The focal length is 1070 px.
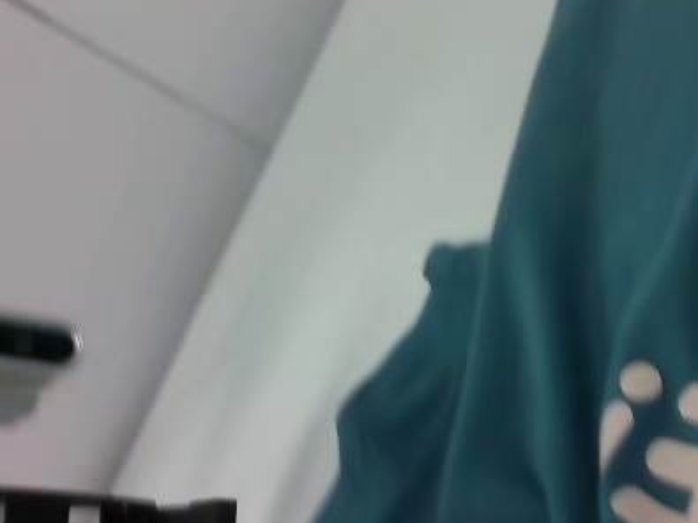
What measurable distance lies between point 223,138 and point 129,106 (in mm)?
83

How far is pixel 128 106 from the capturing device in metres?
0.905

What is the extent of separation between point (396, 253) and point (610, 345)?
219 mm

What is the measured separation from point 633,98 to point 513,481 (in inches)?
6.64

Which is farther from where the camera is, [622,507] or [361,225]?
[361,225]

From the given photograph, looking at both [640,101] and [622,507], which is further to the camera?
[640,101]

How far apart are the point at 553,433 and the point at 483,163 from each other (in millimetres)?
199

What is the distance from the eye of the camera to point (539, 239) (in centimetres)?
44.7

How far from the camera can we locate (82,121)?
89.3cm

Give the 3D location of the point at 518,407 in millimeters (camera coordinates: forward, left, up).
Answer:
(410, -66, -57)

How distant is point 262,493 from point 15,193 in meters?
0.402

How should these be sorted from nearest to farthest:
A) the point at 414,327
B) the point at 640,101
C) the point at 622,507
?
the point at 622,507 < the point at 640,101 < the point at 414,327

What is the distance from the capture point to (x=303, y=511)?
1.814ft

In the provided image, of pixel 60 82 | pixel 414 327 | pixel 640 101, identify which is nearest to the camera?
pixel 640 101

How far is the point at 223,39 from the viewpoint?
36.26 inches

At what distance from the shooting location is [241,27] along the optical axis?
92.5cm

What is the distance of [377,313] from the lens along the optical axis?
576 millimetres

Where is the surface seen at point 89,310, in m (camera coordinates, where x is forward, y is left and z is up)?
(0.926, 0.219, -0.041)

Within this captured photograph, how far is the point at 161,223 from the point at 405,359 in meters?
0.466

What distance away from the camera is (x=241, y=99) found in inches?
36.94

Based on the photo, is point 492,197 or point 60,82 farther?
point 60,82

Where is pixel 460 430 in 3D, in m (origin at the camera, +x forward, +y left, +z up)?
(0.429, -0.045, -0.068)

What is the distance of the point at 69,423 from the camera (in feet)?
3.054
